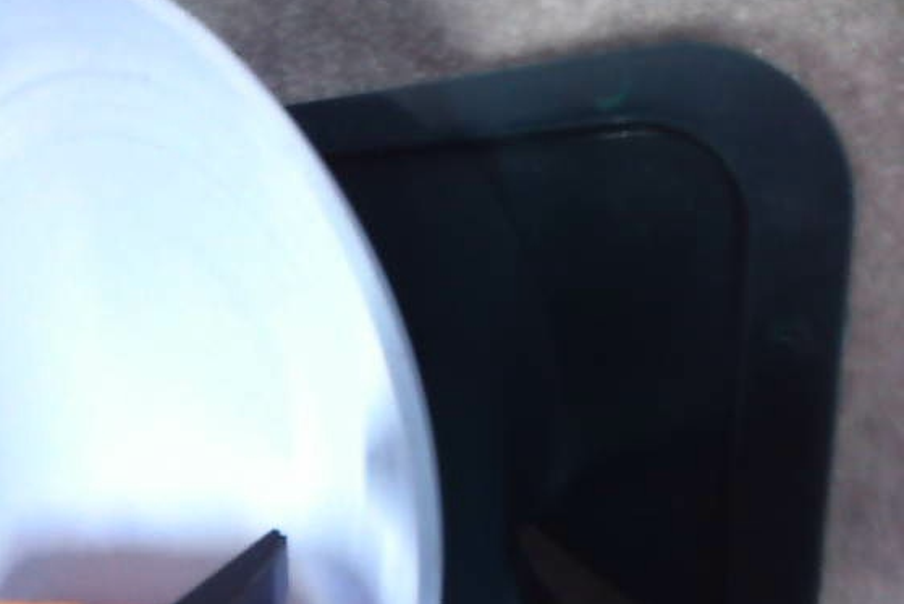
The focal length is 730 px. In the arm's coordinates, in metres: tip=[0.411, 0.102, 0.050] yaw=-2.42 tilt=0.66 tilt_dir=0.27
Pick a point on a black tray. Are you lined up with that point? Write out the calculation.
Black tray: pixel (646, 314)
Spot straight below the gripper: (419, 545)
Gap right in the picture: about 0.036 m
Gap up in the picture: about 0.041 m
Picture right, in the arm's axes = (cos(yaw), sin(yaw)) = (cos(-2.42), sin(-2.42)) = (-0.751, -0.661)
Picture up, in the arm's axes = (-sin(yaw), cos(yaw)) = (0.661, -0.751)
Move = gap right * picture right + gap up * picture up = 0.036 * (-0.751, -0.661) + 0.041 * (0.661, -0.751) = (0.000, -0.055) m
Target = tip + move = (0.411, 0.102) + (0.000, -0.055) = (0.411, 0.047) m
Distance to move = sqrt(0.000^2 + (-0.055)^2) = 0.055 m
Lined up (within 0.02 m)? 0.055 >= 0.02, so no
